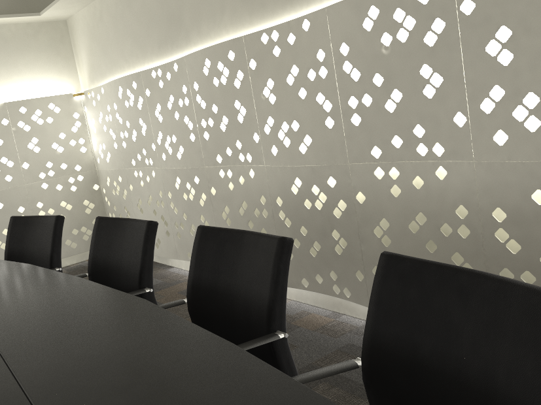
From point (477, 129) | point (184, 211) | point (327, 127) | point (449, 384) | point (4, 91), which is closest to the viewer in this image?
point (449, 384)

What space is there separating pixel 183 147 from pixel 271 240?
223 cm

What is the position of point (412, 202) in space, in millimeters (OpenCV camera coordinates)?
(548, -1, 2269)

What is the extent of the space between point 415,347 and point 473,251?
1155 mm

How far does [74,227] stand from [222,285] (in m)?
3.49

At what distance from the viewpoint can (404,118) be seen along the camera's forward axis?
2200 millimetres

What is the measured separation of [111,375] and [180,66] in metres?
2.62

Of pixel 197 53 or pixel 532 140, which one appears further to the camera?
pixel 197 53

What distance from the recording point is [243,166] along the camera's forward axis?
10.3ft

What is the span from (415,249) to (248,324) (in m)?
1.04

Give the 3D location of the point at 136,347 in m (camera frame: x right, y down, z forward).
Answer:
(-0.26, 0.28, 1.12)

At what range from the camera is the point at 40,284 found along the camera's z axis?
1733 mm

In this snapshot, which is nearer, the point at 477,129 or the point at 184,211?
the point at 477,129

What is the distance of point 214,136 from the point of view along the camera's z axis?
10.7 ft

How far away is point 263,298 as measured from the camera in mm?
1408

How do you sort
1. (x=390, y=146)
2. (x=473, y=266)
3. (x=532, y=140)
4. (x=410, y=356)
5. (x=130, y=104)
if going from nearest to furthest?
(x=410, y=356), (x=532, y=140), (x=473, y=266), (x=390, y=146), (x=130, y=104)

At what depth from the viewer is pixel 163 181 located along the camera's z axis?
390cm

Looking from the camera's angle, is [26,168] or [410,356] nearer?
[410,356]

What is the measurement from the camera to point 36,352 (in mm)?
1182

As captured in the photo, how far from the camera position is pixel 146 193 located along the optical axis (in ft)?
13.7

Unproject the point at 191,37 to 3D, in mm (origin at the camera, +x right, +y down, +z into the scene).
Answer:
(-458, -956, 3333)

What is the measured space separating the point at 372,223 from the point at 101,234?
1103mm

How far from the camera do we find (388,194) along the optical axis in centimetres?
236
